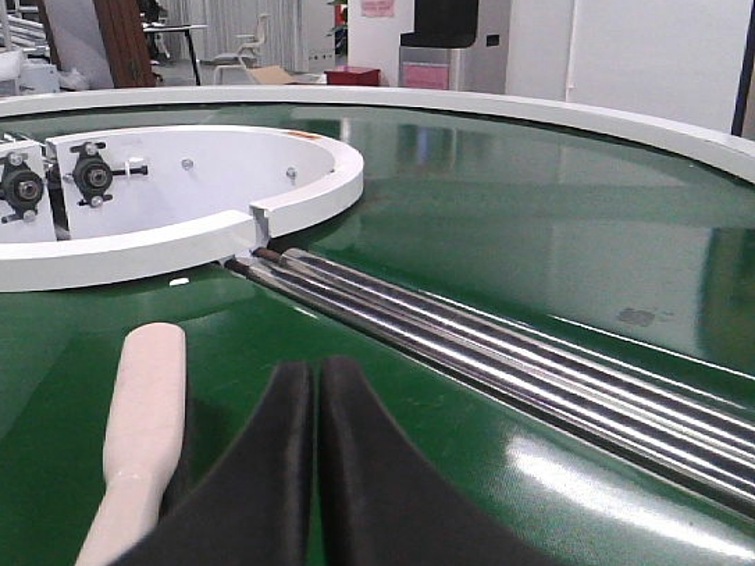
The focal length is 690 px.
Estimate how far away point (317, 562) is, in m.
0.311
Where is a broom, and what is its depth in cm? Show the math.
Location: (145, 401)
Endpoints: (103, 452), (174, 468)
Span in the image = sqrt((174 - 103)^2 + (468 - 452)^2) = 73 px
Actual span ≈ 3.4 cm
Distance from the camera = focal length * actual span / span in the image = 690 * 3.4 / 73 = 32.1 cm
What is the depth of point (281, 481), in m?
0.083
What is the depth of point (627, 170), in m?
0.934
